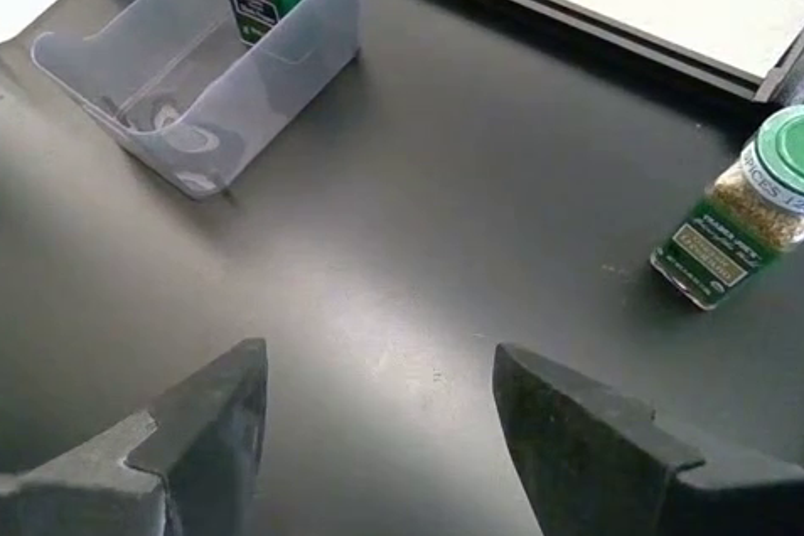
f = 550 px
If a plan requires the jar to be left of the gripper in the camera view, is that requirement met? no
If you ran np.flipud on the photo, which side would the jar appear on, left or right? right
